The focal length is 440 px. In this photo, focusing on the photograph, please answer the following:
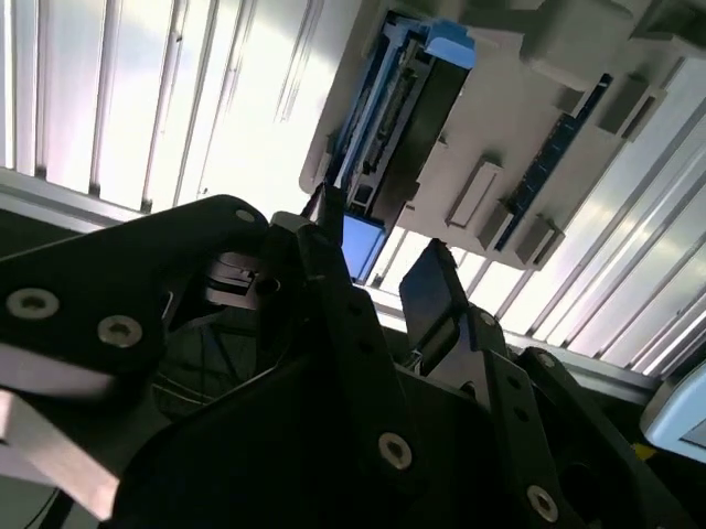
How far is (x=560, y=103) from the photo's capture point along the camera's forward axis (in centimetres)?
29.8

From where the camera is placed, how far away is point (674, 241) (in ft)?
1.198

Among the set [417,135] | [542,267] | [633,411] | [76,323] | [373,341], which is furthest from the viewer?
[633,411]

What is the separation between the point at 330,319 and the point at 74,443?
0.046 m

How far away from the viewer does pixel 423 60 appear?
150 millimetres

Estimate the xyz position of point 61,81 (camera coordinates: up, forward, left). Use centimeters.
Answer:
(12.4, 29.8, 20.0)

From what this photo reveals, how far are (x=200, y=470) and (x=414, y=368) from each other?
0.259 ft

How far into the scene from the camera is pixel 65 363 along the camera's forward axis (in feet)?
0.196

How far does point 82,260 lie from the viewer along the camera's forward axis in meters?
0.076

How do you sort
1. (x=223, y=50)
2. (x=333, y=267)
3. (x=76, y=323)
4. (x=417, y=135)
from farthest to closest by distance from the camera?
(x=223, y=50) → (x=417, y=135) → (x=333, y=267) → (x=76, y=323)

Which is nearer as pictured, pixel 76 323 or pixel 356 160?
pixel 76 323

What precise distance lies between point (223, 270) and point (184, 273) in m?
0.014

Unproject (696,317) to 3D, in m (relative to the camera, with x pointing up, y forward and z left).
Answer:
(-0.053, 0.407, -0.326)

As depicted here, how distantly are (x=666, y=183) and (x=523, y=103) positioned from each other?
5.62 inches

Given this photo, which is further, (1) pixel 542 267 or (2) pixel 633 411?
(2) pixel 633 411

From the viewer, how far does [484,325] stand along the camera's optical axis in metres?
0.119

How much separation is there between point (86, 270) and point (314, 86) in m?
0.258

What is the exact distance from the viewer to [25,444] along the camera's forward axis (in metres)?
0.065

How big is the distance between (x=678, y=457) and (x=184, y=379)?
1395mm

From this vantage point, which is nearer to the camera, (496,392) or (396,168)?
(496,392)

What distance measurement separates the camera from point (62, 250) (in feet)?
0.247

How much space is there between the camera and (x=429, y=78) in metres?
0.152

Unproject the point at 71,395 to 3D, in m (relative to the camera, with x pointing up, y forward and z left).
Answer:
(-0.019, 0.063, 0.041)
